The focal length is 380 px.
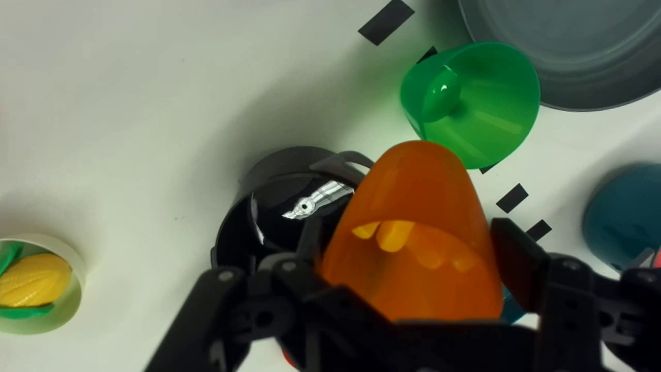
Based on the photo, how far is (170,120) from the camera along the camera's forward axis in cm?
28.3

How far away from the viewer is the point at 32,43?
0.827 ft

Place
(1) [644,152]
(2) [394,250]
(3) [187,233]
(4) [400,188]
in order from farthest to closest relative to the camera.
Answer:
(1) [644,152] > (3) [187,233] > (2) [394,250] > (4) [400,188]

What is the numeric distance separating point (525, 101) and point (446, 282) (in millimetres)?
148

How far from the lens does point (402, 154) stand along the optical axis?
6.89 inches

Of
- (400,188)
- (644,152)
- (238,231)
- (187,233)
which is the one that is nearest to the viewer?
(400,188)

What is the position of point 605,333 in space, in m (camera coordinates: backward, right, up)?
(-0.112, 0.081, -0.043)

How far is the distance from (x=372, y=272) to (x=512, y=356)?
106 mm

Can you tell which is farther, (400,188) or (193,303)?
(400,188)

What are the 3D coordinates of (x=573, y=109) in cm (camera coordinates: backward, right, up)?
(-29.4, 18.8, 6.0)

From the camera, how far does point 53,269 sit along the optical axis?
260 mm

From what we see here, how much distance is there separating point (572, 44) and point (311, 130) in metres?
0.219

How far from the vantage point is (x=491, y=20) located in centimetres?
28.2

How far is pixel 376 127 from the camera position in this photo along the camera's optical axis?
30.9 cm

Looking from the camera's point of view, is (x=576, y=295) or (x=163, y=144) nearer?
(x=576, y=295)

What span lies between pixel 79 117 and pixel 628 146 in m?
0.467

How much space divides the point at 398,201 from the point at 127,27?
22.8cm

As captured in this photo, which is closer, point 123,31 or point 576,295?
point 576,295

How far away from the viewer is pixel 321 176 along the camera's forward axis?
0.227 meters

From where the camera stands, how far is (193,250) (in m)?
0.326

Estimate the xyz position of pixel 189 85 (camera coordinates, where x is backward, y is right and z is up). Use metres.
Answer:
(-0.276, -0.103, 0.074)

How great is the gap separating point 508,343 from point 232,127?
249mm

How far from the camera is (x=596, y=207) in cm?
36.4
